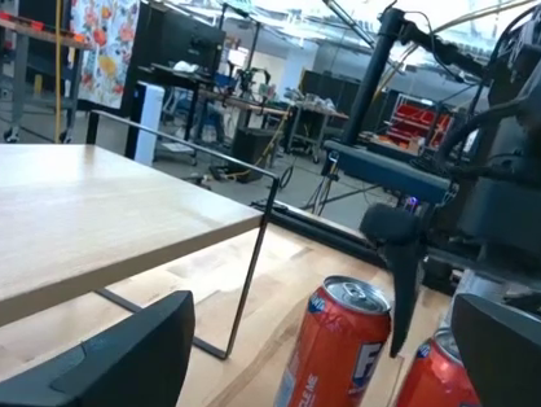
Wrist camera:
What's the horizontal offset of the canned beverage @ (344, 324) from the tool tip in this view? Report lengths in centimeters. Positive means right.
+2.9
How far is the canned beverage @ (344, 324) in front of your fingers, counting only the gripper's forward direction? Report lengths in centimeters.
15.7
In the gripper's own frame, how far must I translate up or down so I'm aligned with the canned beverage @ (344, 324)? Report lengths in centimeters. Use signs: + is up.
-10.1
